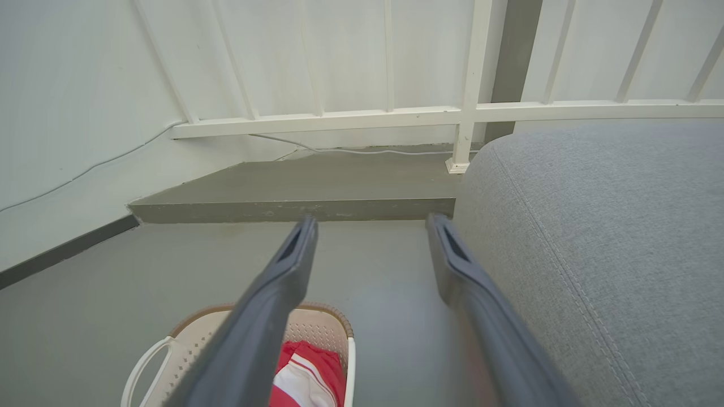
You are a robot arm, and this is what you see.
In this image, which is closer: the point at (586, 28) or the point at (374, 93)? Should be the point at (586, 28).
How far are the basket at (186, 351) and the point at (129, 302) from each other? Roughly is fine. Roughly 0.34 m in a straight line.
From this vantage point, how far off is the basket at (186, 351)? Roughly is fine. Estimated at 0.42 m.
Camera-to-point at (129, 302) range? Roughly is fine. Maybe 0.63 m.
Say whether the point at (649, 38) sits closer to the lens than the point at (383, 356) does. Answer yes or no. No
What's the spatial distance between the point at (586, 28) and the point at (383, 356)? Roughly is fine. Straight line: 0.87 m.
